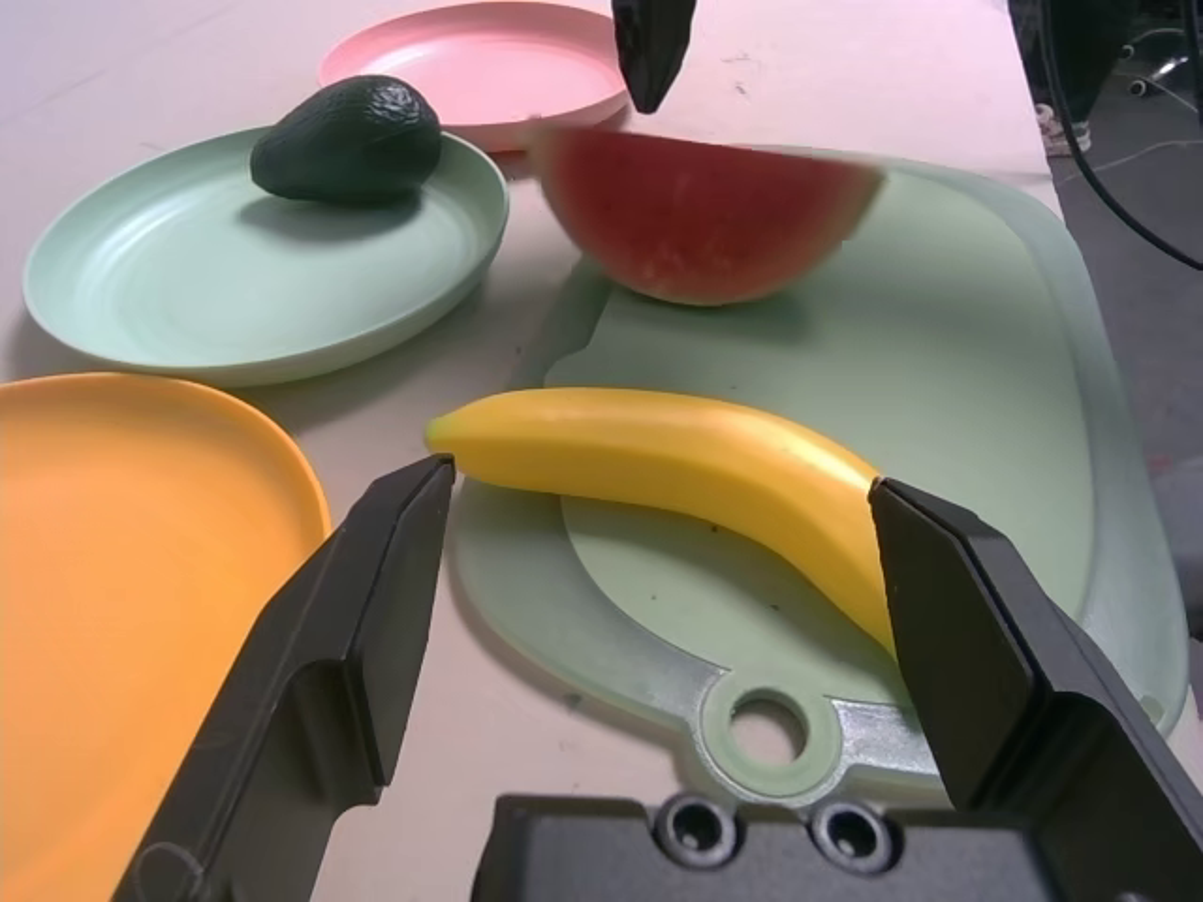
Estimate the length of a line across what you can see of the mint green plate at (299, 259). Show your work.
Real span: about 19.1 cm
Endpoints: (33, 252), (488, 265)
Apparent span = sqrt((488 - 33)^2 + (265 - 252)^2) = 455 px
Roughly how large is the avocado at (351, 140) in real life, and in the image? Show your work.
Real span: about 8.5 cm
Endpoints: (260, 140), (440, 140)
Apparent span = 440 - 260 = 180 px
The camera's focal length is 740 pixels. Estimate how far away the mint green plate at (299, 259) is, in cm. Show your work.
Depth = focal length * real span / apparent span = 740 * 19.1 / 455 = 31.1 cm
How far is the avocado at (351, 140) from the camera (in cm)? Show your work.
Depth = focal length * real span / apparent span = 740 * 8.5 / 180 = 34.9 cm
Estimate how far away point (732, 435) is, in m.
0.215
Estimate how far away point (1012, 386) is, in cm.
27.3
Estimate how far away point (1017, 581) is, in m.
0.091
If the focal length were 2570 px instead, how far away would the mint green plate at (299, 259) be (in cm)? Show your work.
Depth = focal length * real span / apparent span = 2570 * 19.1 / 455 = 107.9 cm
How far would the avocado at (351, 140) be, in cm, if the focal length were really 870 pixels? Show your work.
Depth = focal length * real span / apparent span = 870 * 8.5 / 180 = 41.1 cm
